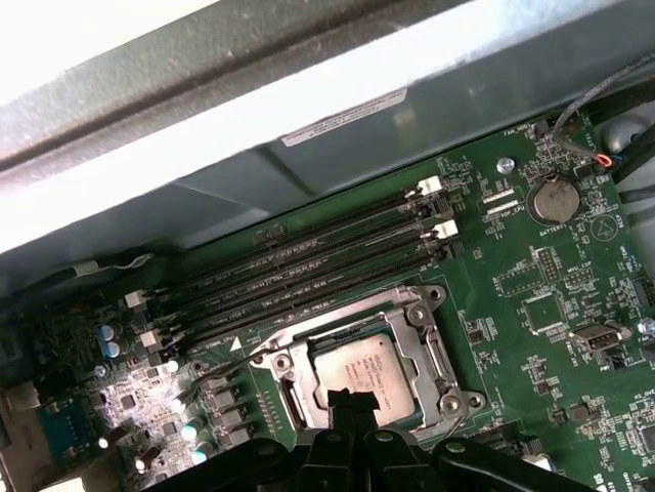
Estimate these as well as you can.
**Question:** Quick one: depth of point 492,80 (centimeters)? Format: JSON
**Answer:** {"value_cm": 11.0}

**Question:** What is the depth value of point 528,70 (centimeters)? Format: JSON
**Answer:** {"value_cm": 11.4}

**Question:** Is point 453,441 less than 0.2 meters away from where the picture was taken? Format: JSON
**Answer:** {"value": true}

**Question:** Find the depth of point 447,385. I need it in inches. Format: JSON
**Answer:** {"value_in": 7.7}

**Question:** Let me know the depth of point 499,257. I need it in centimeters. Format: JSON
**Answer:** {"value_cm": 19.4}

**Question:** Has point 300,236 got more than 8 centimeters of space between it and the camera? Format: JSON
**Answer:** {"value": true}

